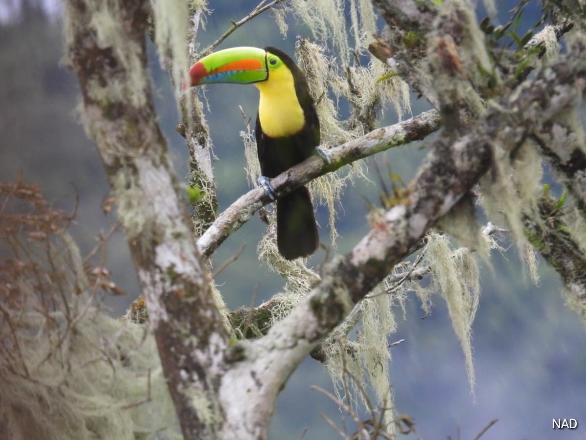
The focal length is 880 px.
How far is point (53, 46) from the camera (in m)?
1.685
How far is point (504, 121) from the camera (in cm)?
96.3
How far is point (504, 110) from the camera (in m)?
0.963
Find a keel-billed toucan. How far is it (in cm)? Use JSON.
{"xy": [275, 131], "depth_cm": 154.2}
